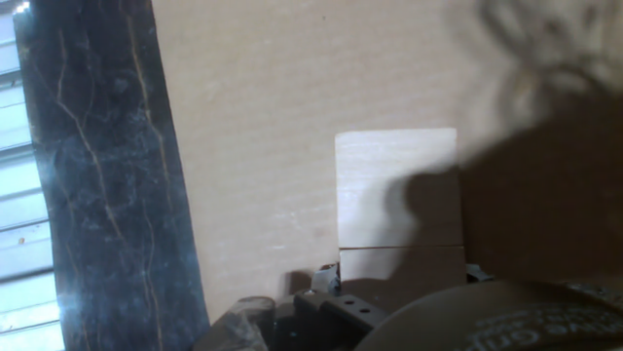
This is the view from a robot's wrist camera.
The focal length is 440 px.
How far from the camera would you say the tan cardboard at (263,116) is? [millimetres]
The camera is 238 mm from the tan cardboard at (263,116).
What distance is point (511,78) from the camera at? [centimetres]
Maybe 22.8 cm.
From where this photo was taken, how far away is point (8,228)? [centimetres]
That's 25.1 cm.
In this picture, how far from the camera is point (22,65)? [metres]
0.256 m, roughly.
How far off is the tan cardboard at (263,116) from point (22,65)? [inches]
I get 5.8 in.
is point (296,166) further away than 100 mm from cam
Yes.
